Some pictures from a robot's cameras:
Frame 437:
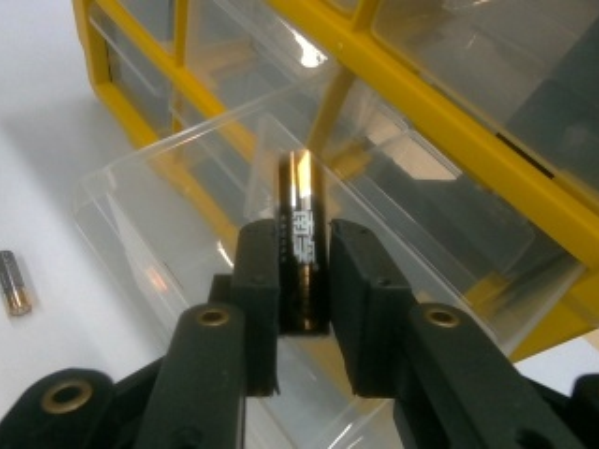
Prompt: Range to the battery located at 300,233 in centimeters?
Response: About 10.0cm

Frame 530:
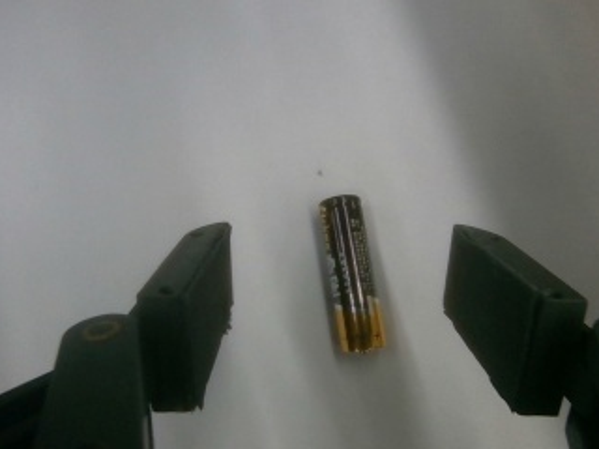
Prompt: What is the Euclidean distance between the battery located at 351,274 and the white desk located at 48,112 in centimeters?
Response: About 12.2cm

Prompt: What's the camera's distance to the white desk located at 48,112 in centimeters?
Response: About 14.7cm

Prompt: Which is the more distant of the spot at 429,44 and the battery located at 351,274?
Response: The spot at 429,44

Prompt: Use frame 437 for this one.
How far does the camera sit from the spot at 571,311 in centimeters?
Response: About 14.4cm

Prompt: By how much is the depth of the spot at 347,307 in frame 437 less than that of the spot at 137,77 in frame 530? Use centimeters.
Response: 6.5cm

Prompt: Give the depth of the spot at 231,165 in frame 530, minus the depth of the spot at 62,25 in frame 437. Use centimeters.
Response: -29.8cm

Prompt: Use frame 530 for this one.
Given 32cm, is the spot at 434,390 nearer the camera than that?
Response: Yes

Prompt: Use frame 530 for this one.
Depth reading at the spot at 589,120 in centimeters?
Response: About 15.0cm

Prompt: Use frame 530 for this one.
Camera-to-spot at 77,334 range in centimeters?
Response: About 6.4cm

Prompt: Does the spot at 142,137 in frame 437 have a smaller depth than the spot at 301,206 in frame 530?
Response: No

